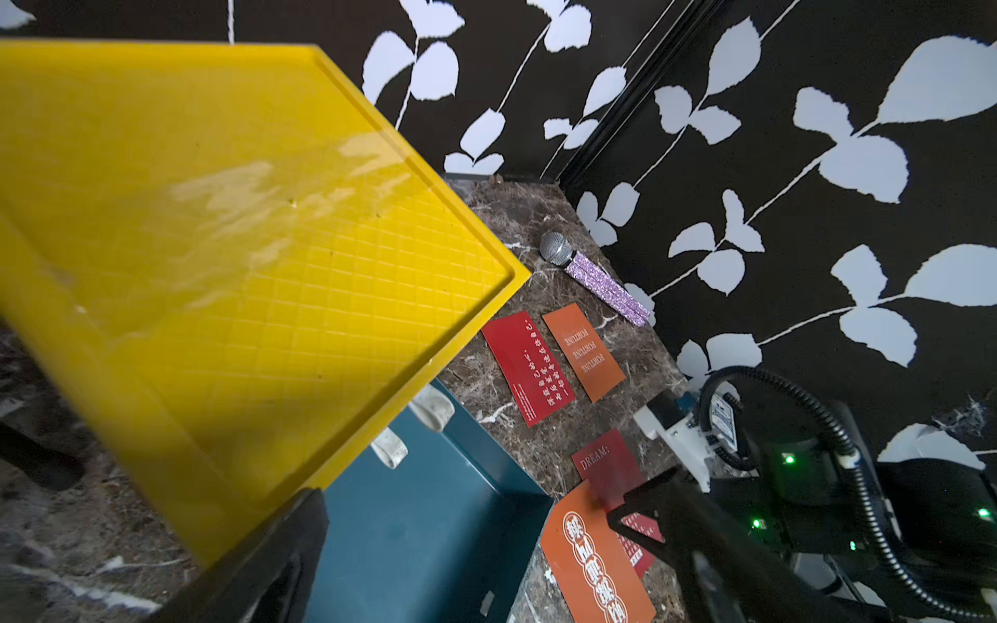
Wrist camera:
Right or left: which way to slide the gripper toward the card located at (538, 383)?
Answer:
Right
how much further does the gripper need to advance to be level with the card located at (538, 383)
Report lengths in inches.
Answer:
Around 12.5 in
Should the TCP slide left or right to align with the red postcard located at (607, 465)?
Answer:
Right
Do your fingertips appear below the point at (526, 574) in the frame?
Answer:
No
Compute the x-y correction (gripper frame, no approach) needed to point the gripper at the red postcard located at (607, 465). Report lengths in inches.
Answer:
6.2 in right / 11.9 in down
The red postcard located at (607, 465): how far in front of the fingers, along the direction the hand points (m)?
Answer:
Around 0.259 m
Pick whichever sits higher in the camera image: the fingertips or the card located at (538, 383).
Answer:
The card located at (538, 383)
